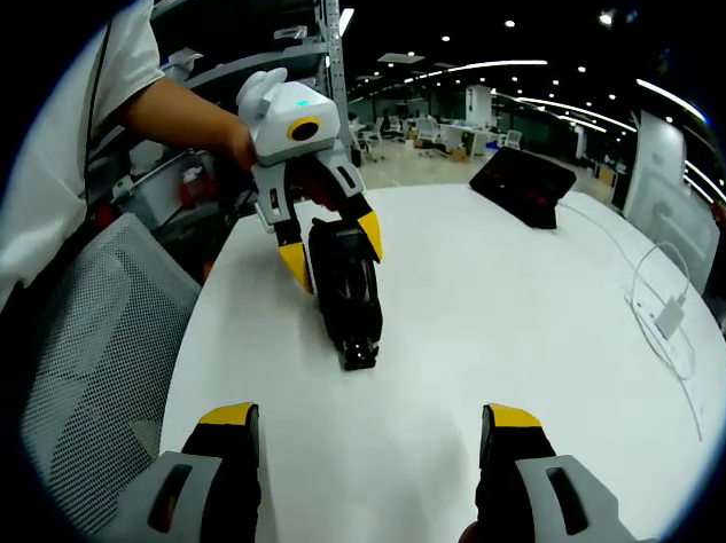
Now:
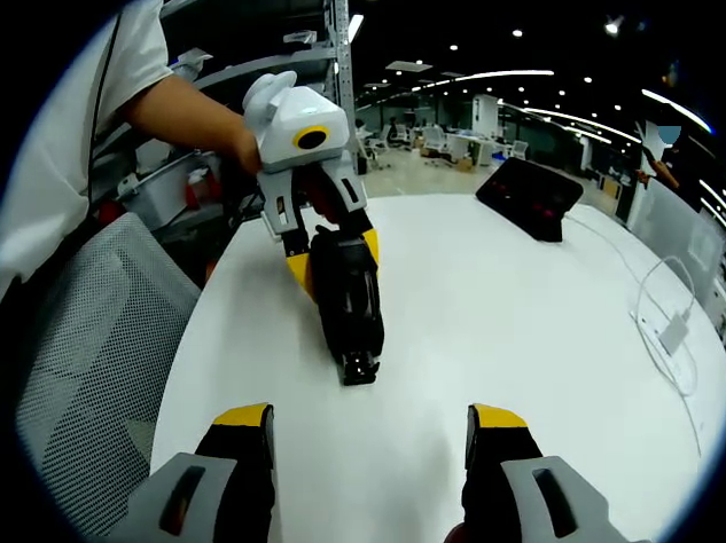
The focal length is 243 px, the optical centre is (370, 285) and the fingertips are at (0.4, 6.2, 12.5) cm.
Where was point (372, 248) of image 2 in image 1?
[369, 234]
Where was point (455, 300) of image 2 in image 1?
[452, 288]
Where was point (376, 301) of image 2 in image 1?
[374, 288]
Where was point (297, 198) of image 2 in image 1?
[291, 192]
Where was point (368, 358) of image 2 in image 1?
[367, 344]
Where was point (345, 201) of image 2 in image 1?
[342, 186]
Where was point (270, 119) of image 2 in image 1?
[263, 114]
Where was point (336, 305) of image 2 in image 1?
[335, 291]
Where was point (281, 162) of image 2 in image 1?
[275, 154]
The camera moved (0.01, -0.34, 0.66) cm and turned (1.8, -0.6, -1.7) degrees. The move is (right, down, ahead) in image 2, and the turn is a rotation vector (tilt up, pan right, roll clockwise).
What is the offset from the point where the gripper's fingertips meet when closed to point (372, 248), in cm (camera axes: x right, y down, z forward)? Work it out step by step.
In image 1: (369, 234)
Lens distortion: small
With the camera's turn undone = (369, 234) rotated by (-1.8, 0.6, 1.7) degrees = (373, 242)
Disparity in y = 242 - 248 = -6 px, too small to triangulate
Depth by eye ~ 21.9 cm
Right of the camera = (x - centre x) * depth / focal length = (372 - 370) * 21.9 / 243 = 0.2 cm
Down from the camera = (y - centre y) * depth / focal length = (248 - 285) * 21.9 / 243 = -3.3 cm
From the fingertips = (right, down, depth) - fingertips = (0.2, -3.3, 21.9) - (0.4, 6.2, 12.5) = (-0.2, -9.5, 9.4) cm
If I closed now, would that point be between the fingertips? no
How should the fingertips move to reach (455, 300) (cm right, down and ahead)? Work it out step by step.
In image 1: (452, 288)
Lens distortion: small
With the camera's turn undone = (452, 288) rotated by (-1.8, 0.6, 1.7) degrees = (455, 298)
Disparity in y = 298 - 300 = -2 px, too small to triangulate
Depth by eye ~ 23.7 cm
Right of the camera ~ 8.7 cm
Down from the camera ~ 1.6 cm
From the fingertips = (right, down, depth) - fingertips = (8.7, 1.6, 23.7) - (0.4, 6.2, 12.5) = (8.3, -4.6, 11.2) cm
If I closed now, would that point be between the fingertips? no
